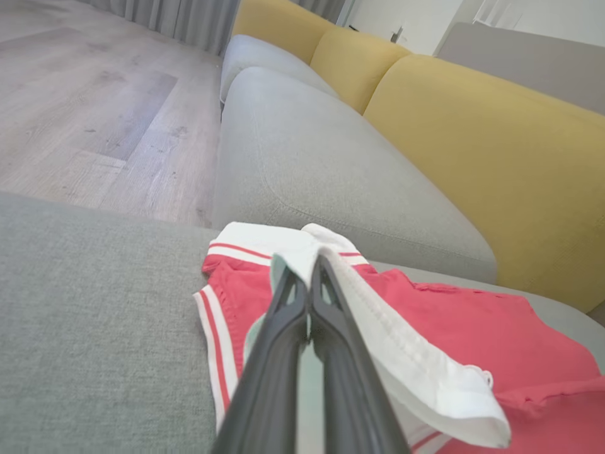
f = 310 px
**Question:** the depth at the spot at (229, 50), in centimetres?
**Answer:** Somewhere near 187.7 centimetres.

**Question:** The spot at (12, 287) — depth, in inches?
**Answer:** Its depth is about 6.2 inches.

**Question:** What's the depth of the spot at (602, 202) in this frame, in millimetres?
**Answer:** Close to 549 millimetres.

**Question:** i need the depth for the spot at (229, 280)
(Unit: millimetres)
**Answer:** The spot at (229, 280) sits about 199 millimetres away.

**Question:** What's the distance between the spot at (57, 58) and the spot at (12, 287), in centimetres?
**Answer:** Approximately 178.1 centimetres.

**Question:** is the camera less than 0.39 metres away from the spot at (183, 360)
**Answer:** Yes

